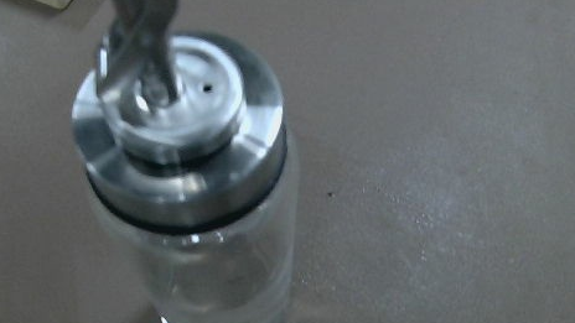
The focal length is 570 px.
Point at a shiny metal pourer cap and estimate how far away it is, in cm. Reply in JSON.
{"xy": [177, 114], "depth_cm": 12.8}
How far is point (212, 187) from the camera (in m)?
0.133
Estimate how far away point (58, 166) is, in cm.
32.0
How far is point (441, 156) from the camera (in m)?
0.318
